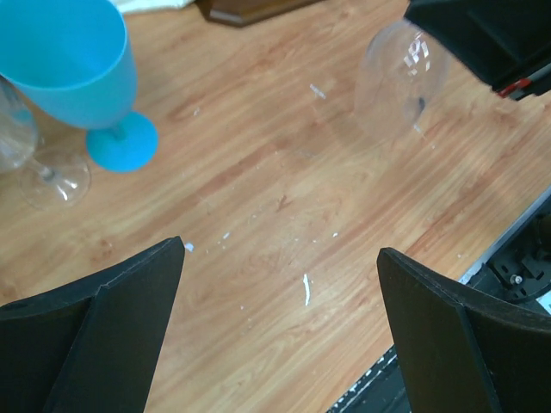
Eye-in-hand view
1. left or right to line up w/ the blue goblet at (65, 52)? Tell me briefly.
Hmm, left.
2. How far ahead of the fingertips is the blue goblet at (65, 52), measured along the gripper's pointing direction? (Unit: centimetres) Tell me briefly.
Estimated 17.8 cm.
